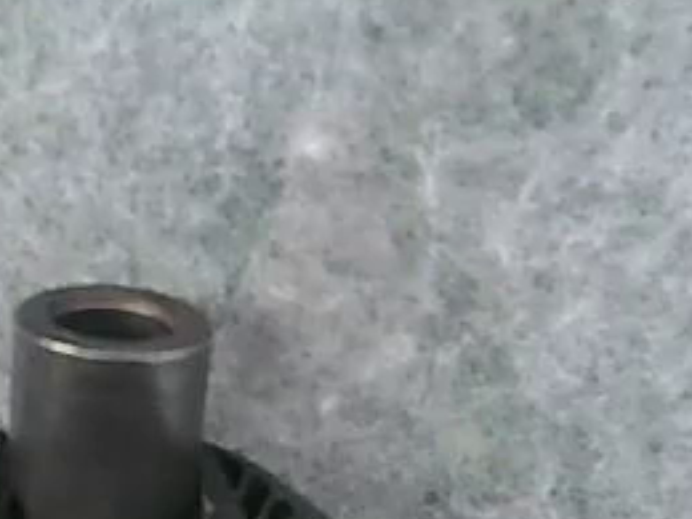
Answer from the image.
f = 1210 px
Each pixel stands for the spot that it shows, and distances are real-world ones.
measured distance the spot at (123, 499) to the spot at (110, 315): 0.02 m
measured depth of the spot at (288, 203): 0.13 m
the spot at (123, 499) or the spot at (395, 211) in front: the spot at (123, 499)
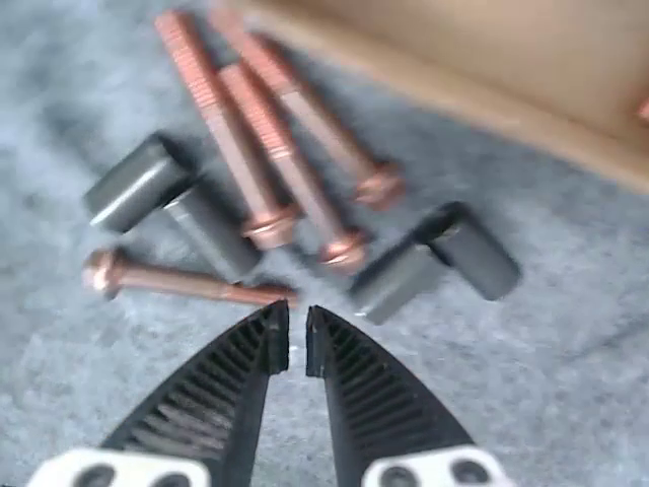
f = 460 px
measured distance the spot at (42, 356) to the spot at (429, 281): 0.18 m
measured depth of the spot at (187, 316): 0.20 m
the spot at (353, 221) or the spot at (608, 436) in front: the spot at (353, 221)
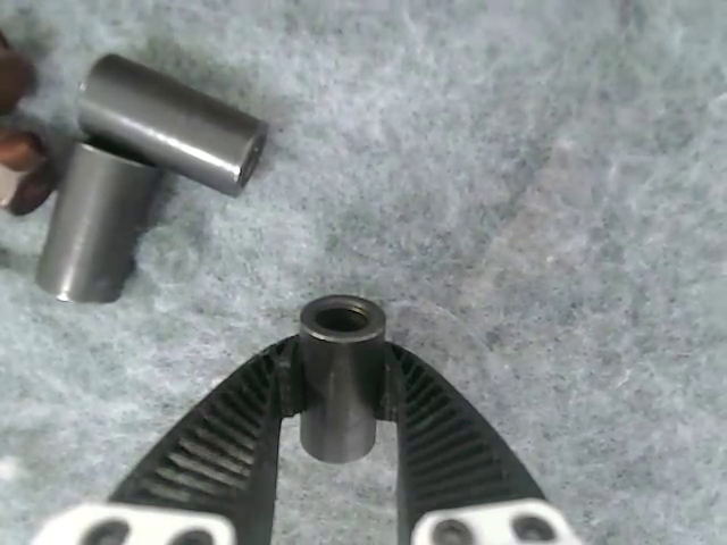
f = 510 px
measured distance the spot at (105, 243) to the spot at (677, 239): 0.13 m
measured depth of the spot at (105, 243): 0.12 m
the spot at (607, 523) or the spot at (548, 120) in front: the spot at (548, 120)
